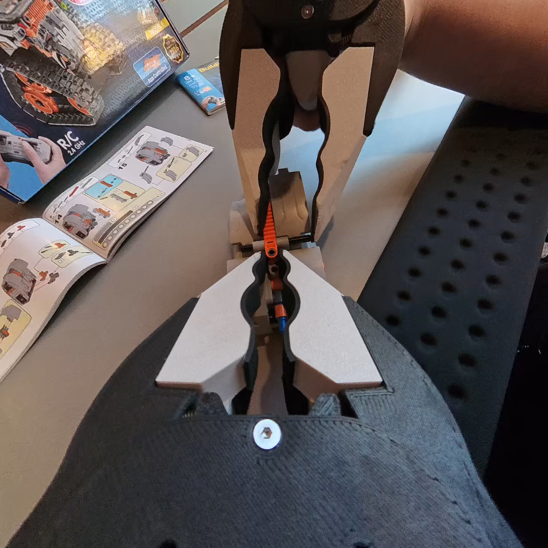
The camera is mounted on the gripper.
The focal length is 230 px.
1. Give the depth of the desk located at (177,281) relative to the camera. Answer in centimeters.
22.1 cm or so.
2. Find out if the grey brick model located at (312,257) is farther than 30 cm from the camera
no
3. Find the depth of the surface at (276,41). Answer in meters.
I'd estimate 0.127 m.
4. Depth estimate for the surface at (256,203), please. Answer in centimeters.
It's about 14.3 cm away.
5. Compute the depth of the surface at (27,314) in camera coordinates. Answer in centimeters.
It's about 21.7 cm away.
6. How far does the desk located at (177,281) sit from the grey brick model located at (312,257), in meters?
Looks like 0.138 m.
